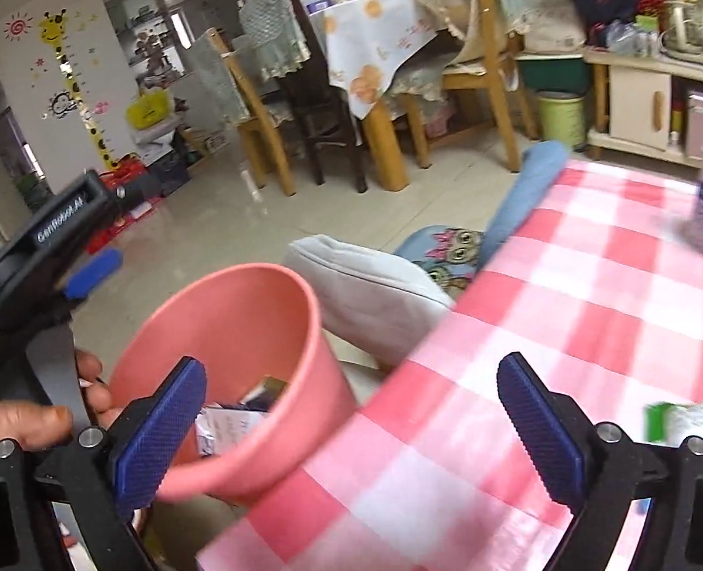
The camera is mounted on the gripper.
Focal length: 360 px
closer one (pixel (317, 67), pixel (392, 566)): Pixel (392, 566)
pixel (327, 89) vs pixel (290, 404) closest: Pixel (290, 404)
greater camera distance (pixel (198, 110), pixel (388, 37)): Pixel (198, 110)
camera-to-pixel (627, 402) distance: 17.8 centimeters
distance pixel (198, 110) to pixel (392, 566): 361.9 centimeters
